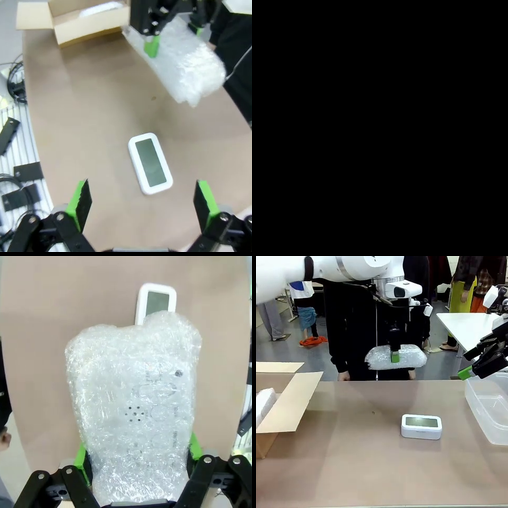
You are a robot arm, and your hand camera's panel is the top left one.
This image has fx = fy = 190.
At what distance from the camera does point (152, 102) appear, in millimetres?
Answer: Point (152, 102) sits about 540 mm away.
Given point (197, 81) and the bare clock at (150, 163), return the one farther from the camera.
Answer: Looks like the bare clock at (150, 163).
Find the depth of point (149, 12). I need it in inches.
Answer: I'd estimate 7.1 in.
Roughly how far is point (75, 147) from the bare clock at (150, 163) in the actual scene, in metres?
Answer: Roughly 0.199 m in a straight line.
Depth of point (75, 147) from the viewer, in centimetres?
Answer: 48.0 cm or so.
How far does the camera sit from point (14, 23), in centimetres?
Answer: Somewhere near 223.7 cm.
